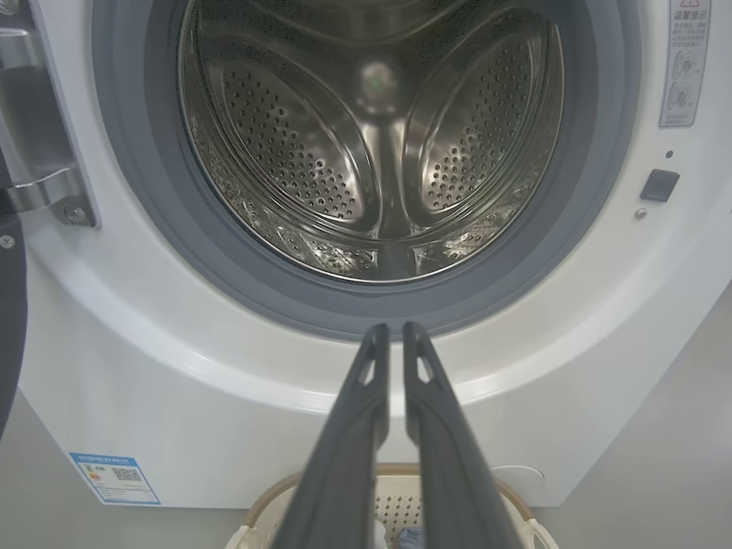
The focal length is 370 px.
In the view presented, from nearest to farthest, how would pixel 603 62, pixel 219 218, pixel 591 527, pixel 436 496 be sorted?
pixel 436 496 → pixel 603 62 → pixel 219 218 → pixel 591 527

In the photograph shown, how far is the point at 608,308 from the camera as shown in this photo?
301mm

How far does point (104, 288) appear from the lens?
304 millimetres

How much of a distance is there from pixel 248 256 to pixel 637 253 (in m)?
0.321

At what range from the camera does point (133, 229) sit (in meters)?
0.282

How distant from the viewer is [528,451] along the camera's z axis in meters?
0.397

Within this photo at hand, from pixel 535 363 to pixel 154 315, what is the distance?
0.332 m

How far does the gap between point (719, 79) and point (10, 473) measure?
832 millimetres

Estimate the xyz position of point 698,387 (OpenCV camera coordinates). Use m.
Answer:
(0.727, 0.248, 0.731)

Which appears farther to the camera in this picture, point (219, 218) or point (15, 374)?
point (219, 218)

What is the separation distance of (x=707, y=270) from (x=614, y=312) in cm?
7.6

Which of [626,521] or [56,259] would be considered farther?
[626,521]

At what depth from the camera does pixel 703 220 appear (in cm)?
25.0

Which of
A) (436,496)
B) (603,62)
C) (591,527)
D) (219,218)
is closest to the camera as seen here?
(436,496)

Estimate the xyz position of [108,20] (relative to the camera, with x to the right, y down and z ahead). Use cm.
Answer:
(-13.7, -13.6, 21.4)

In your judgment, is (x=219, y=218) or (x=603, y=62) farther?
(x=219, y=218)

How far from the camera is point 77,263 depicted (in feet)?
0.960

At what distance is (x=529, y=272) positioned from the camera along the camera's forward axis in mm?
294

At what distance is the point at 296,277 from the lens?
0.363 metres

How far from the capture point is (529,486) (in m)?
0.441

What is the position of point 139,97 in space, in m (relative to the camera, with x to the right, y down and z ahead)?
(-0.133, -0.103, 0.236)

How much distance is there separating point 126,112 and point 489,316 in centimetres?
29.5

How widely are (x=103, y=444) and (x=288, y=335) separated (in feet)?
0.772
